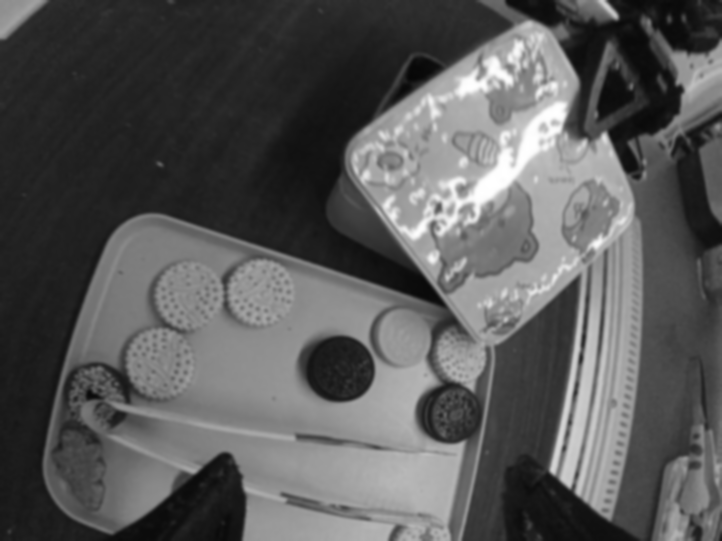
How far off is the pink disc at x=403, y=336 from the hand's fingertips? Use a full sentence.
The pink disc at x=403, y=336 sits 19 centimetres from the gripper's fingertips.
